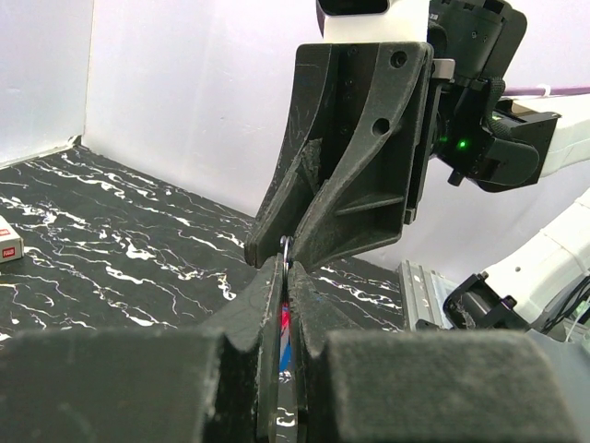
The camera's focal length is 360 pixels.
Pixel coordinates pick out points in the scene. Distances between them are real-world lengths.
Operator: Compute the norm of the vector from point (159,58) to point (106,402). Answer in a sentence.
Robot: I get 77.8 cm.
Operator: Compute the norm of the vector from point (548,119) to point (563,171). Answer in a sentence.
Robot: I get 45.9 cm.
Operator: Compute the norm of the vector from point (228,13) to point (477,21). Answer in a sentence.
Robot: I get 52.8 cm.
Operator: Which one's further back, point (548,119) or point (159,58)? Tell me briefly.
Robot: Farther: point (159,58)
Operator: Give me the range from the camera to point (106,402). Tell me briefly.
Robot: 3.0 cm from the camera.
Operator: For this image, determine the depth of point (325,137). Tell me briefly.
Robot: Estimated at 19.6 cm.
